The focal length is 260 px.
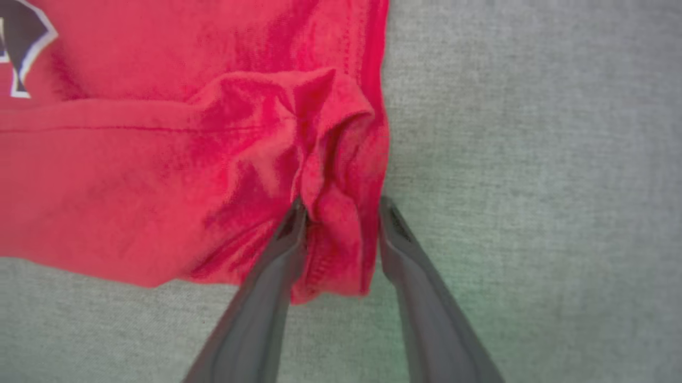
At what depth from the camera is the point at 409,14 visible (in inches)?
3.70

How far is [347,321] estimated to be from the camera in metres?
0.103

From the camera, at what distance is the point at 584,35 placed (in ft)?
0.302

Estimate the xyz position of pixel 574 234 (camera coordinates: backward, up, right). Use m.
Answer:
(-0.095, -0.017, 0.088)

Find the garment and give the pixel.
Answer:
(159, 159)

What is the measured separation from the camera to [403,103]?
9.5 centimetres

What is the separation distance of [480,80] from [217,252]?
0.117 meters

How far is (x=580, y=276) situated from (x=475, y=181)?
0.056 metres

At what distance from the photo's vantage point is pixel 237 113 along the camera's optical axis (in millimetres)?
95

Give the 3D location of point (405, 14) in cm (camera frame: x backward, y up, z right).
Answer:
(-9.4, 6.4, 2.4)

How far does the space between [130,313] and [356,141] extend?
0.393ft

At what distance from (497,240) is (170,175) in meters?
0.125

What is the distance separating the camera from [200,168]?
0.321 ft

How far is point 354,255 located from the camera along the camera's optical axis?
0.315ft

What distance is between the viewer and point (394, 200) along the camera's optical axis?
0.097 m
